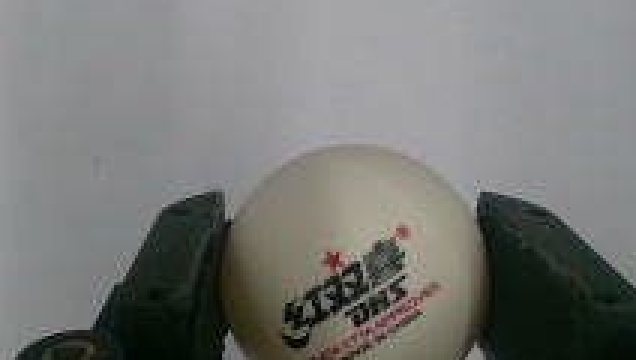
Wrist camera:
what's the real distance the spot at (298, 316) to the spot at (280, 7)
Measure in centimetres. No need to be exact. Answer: 19 cm
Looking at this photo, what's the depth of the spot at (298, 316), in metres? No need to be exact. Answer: 0.08 m
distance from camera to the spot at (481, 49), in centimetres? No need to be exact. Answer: 24 cm
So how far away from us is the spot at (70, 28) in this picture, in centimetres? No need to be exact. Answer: 25 cm
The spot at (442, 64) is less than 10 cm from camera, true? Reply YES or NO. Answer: NO
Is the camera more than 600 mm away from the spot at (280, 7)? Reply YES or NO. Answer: NO
